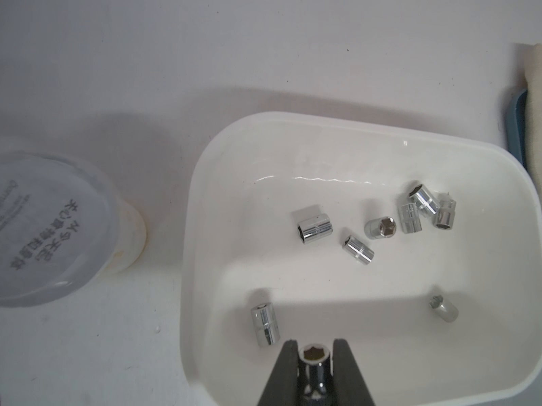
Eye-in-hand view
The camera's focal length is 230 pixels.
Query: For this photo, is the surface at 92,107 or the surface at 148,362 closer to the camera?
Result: surface at 148,362
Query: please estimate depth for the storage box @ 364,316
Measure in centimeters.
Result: 18.7
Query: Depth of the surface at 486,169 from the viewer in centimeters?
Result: 16.7
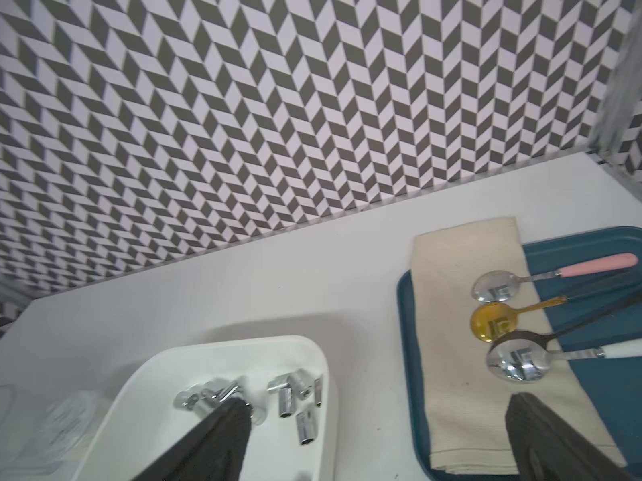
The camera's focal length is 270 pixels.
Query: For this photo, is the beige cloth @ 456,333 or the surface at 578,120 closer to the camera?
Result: beige cloth @ 456,333
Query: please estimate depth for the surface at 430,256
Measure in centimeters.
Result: 34.0
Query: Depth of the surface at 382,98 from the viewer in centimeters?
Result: 40.2
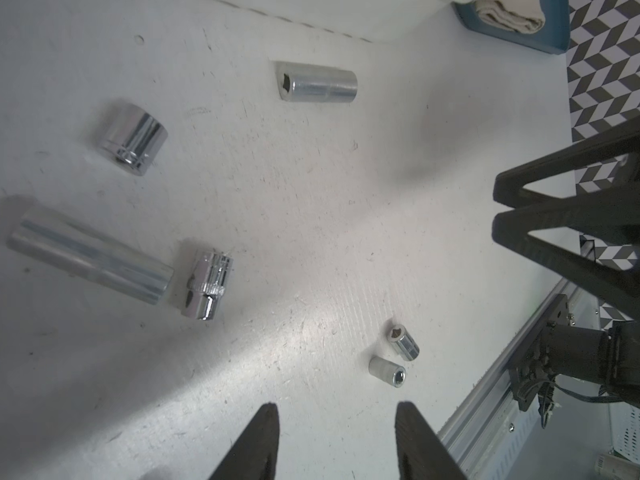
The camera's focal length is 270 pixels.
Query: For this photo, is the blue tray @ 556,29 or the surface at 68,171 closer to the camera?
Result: surface at 68,171
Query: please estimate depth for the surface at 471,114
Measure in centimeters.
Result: 27.8
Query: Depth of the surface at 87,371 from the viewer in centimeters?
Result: 10.7
